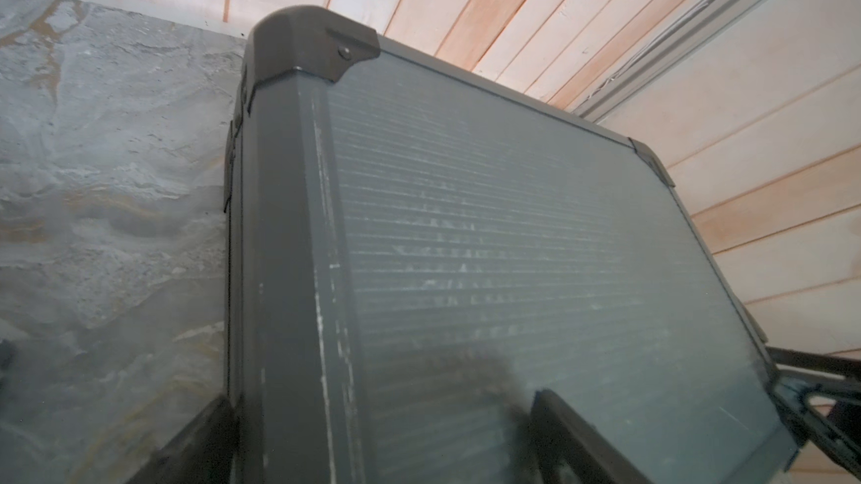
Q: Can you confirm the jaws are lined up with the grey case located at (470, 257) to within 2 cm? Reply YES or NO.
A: NO
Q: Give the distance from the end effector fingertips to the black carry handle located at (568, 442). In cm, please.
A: 5 cm
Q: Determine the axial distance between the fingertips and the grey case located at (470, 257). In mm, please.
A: 31 mm
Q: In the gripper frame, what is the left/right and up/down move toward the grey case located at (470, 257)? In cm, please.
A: right 3 cm, then up 3 cm
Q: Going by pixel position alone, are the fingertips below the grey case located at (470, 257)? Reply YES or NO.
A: YES
